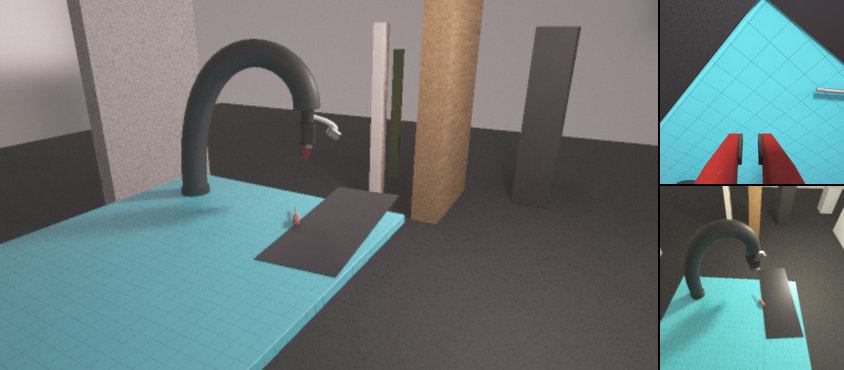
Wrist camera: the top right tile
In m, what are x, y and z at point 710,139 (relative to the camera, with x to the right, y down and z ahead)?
(-0.072, 0.083, 0.290)

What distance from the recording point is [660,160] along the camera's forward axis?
32.5 cm

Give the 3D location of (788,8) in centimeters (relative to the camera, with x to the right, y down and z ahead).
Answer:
(3.7, -8.5, 16.9)

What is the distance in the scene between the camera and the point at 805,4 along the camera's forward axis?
166mm

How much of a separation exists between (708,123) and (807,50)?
0.594 ft

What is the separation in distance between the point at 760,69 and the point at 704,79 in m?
0.074

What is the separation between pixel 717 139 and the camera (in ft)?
0.951

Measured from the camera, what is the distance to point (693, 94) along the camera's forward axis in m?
0.233

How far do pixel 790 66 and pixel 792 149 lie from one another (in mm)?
174

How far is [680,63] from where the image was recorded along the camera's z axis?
914mm

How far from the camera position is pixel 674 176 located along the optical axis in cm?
36.1

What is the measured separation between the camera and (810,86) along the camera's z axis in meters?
0.227

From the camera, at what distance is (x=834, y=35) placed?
0.605ft

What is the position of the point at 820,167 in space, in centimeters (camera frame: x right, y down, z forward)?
(14.4, 15.7, 34.5)

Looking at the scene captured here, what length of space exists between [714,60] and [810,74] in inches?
4.90

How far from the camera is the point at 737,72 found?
214 millimetres

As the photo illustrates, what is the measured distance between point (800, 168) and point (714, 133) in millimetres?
199
